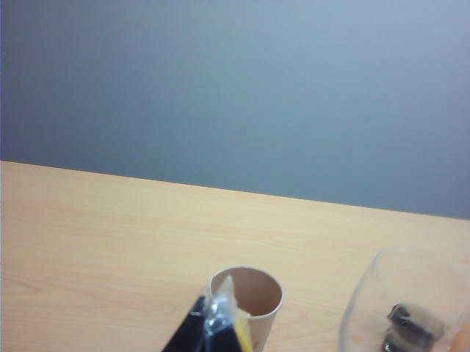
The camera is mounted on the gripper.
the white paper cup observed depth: 365 millimetres
